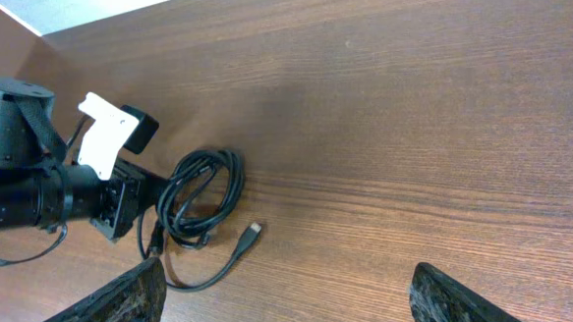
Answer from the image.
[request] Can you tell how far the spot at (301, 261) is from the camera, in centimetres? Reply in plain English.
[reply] The estimated depth of the spot at (301, 261) from the camera is 32.3 centimetres.
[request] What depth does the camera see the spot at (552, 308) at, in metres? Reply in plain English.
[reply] From the viewpoint of this photo, the spot at (552, 308) is 0.231 metres away.
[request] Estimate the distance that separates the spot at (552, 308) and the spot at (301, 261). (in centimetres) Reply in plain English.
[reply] The spot at (552, 308) and the spot at (301, 261) are 20.5 centimetres apart.
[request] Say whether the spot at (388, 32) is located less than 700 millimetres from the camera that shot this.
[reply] Yes.
